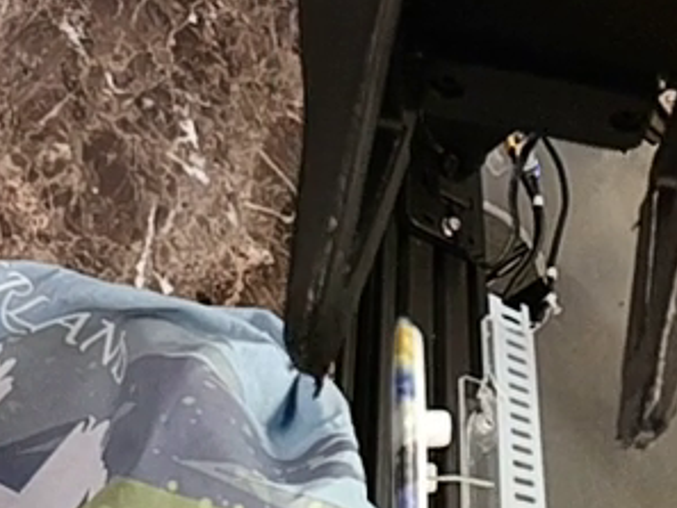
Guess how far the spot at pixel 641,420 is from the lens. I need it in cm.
Around 10.5 centimetres
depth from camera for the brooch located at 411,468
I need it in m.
Around 0.095 metres
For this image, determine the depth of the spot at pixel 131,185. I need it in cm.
Around 39.8 centimetres
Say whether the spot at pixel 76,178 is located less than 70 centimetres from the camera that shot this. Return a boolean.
True
